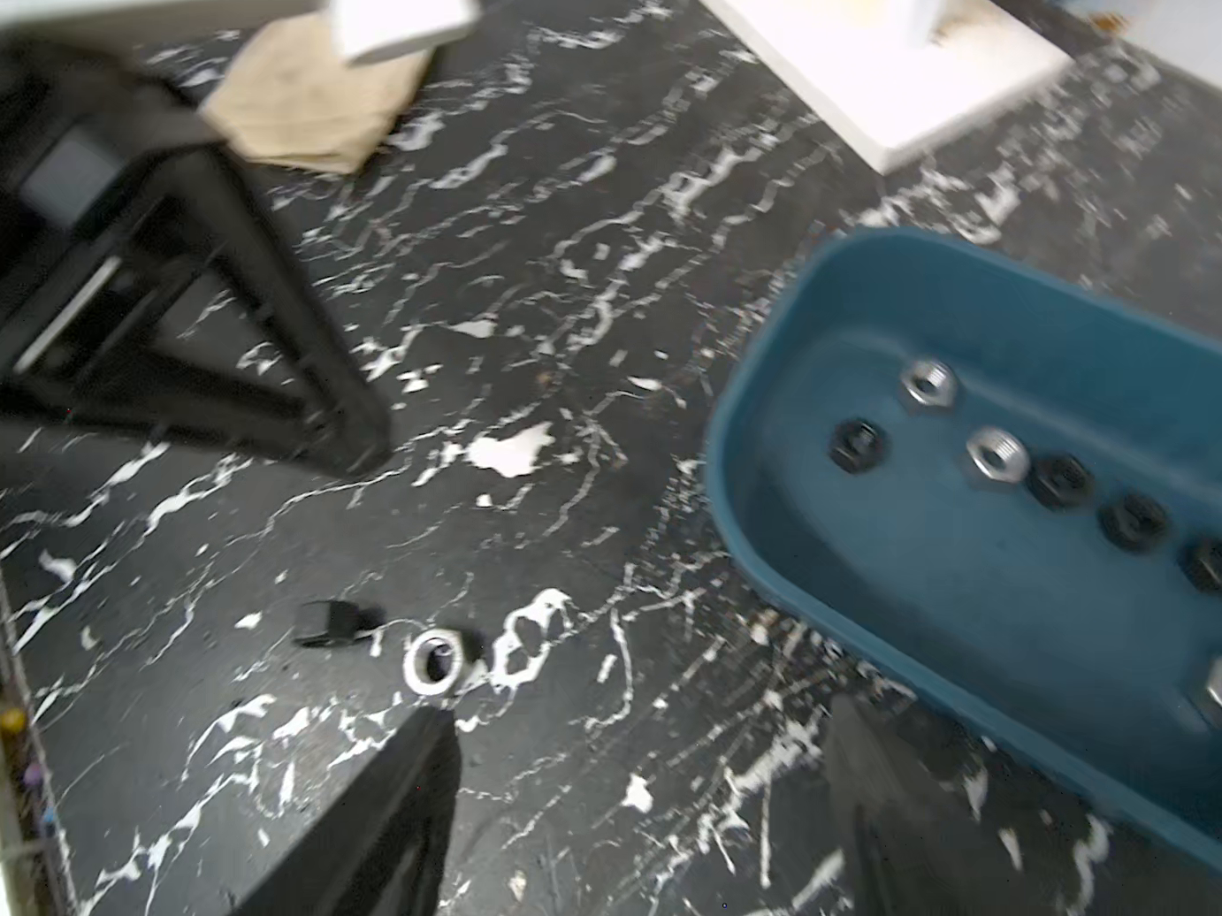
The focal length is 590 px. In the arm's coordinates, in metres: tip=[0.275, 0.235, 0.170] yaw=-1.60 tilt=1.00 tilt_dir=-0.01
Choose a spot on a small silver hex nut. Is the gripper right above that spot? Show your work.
Small silver hex nut: at (433, 660)
Where the gripper would land: (662, 757)
Gap right in the image ≈ -0.095 m
Gap up in the image ≈ 0.032 m
Image right, in the arm's axes = (cos(yaw), sin(yaw)) = (cos(-1.60), sin(-1.60)) = (-0.029, -1.000)
Image up, in the arm's axes = (-sin(yaw), cos(yaw)) = (1.000, -0.029)
Move = gap right · image right + gap up · image up = -0.095 · (-0.029, -1.000) + 0.032 · (1.000, -0.029) = (0.035, 0.094) m
Goal = tip + move = (0.275, 0.235) + (0.035, 0.094) = (0.310, 0.329) m
Length of the move = √(0.035² + 0.094²) = 0.100 m
Lined up (within 0.02 m)? 0.100 ≥ 0.02, so no
